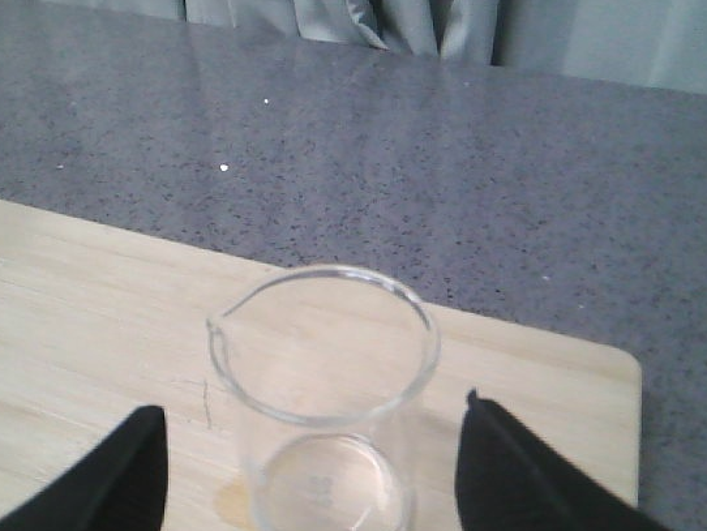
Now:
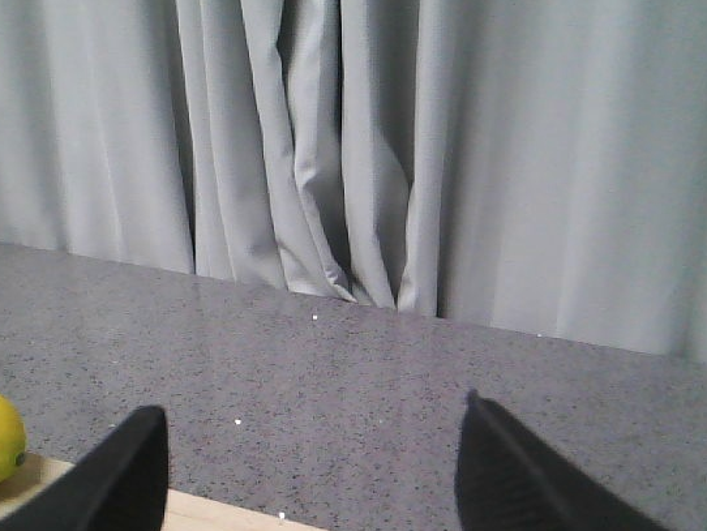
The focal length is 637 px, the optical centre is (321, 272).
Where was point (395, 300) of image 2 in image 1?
[439, 41]
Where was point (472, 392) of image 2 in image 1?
[537, 141]
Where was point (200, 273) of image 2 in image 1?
[191, 18]
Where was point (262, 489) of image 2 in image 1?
[250, 240]
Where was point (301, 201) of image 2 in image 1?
out of view
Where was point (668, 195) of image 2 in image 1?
out of view
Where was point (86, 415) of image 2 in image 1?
[30, 156]
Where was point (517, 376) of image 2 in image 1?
[598, 125]
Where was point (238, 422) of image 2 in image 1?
[224, 168]
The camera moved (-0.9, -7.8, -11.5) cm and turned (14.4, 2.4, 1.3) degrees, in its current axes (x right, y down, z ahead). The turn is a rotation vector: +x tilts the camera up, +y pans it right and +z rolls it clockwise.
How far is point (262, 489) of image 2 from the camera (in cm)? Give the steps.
In image 1: (250, 240)
Lens distortion: small
With the camera's turn undone = (250, 240) rotated by (-14.4, -2.4, -1.3) degrees = (222, 404)
Shift in y = 404 - 489 = -85 px
Pixels from centre = 404 - 272 = 132 px
Depth = (focal length * move down - pixels from centre * move ahead) / shift = (637 * (-7.8) - 132 * (-11.5)) / (-85) = (-4968.6 - (-1518)) / (-85) = -3450.6 / (-85) = 40.6 cm
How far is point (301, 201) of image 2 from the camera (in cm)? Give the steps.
In image 1: out of view, so can't triangulate
Depth ≈ 62.8 cm
